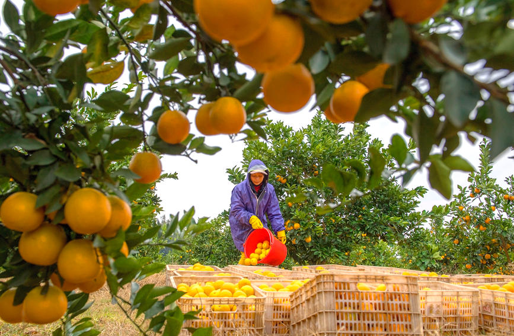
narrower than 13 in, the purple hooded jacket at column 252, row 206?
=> no
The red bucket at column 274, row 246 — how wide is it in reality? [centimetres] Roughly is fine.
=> roughly 34 cm
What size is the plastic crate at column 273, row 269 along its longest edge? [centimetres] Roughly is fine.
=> I'd say 55 cm.
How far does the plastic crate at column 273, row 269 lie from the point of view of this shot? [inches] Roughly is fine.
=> Approximately 137 in.
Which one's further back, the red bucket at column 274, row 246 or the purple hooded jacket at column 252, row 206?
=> The purple hooded jacket is the farther one.
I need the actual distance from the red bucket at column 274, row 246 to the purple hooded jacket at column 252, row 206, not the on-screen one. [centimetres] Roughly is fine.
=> Straight line: 107 cm.
